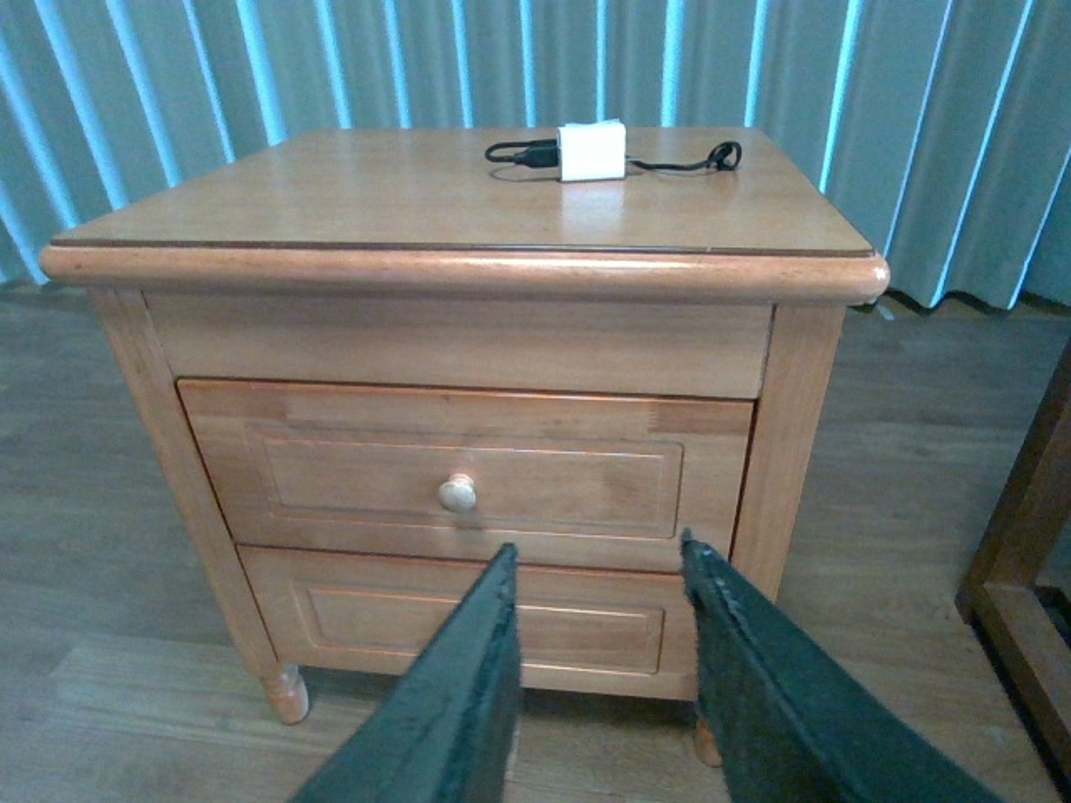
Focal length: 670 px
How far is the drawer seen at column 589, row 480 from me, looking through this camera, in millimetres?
441 millimetres
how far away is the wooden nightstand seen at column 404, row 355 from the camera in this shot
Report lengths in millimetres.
408 millimetres
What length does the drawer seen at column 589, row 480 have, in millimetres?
370 millimetres
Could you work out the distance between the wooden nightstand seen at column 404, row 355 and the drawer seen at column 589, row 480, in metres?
0.145 metres
